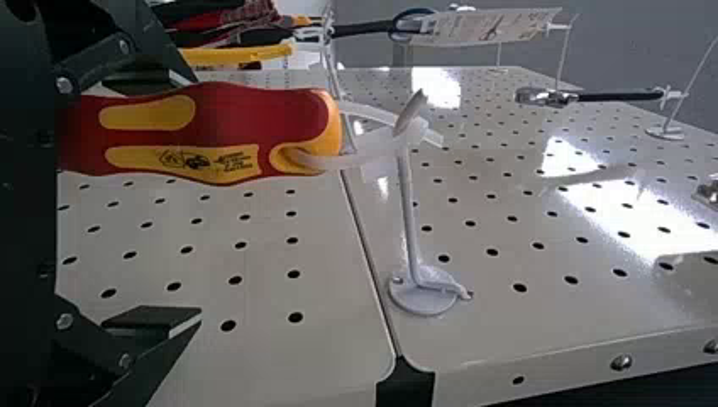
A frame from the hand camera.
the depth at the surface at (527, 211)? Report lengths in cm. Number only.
24.6

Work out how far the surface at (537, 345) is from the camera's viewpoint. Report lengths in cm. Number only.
15.5

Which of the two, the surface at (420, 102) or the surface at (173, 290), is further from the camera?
surface at (173, 290)

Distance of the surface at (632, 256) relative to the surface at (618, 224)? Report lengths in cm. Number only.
3.5

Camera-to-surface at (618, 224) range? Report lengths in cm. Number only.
23.5

